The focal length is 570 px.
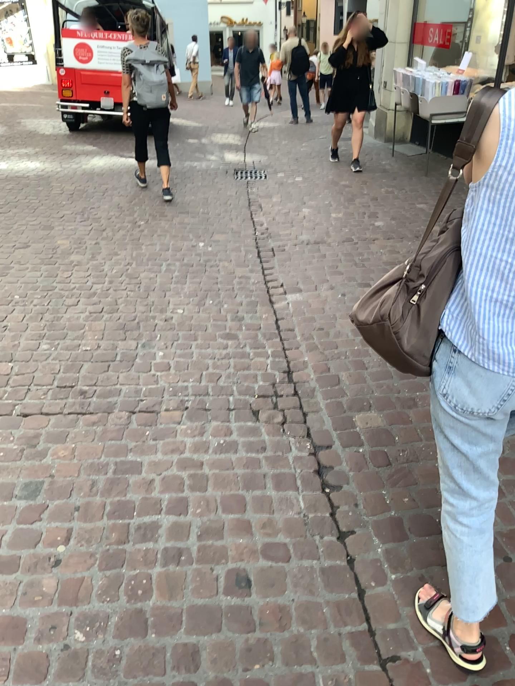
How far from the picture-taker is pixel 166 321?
128 inches

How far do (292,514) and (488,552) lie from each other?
757mm

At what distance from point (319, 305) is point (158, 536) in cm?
196

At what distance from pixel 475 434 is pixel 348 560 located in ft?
2.70

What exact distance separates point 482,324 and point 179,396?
173 cm

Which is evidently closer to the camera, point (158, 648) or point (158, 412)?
point (158, 648)

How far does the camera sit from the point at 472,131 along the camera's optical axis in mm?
995

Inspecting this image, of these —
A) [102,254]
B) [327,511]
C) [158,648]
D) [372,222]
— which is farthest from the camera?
[372,222]

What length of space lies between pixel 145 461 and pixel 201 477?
0.77ft

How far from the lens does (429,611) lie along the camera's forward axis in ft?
4.87

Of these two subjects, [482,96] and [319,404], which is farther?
[319,404]

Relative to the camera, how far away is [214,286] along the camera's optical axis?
3.73 meters

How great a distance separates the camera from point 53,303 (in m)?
3.40

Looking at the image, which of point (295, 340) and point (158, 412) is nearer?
point (158, 412)

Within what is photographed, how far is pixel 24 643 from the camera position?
1.52 metres

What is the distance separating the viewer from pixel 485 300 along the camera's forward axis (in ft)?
3.42

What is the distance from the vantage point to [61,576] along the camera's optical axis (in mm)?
1709

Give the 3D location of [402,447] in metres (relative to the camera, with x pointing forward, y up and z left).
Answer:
(2.29, -0.45, -0.59)

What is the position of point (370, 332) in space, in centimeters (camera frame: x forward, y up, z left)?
(118, 1, -24)

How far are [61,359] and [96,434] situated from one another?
0.68 meters

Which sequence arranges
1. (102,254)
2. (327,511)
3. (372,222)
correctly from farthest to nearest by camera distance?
(372,222) → (102,254) → (327,511)

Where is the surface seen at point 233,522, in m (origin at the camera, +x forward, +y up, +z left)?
(1.94, -0.64, 0.08)

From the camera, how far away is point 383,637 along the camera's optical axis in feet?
5.20
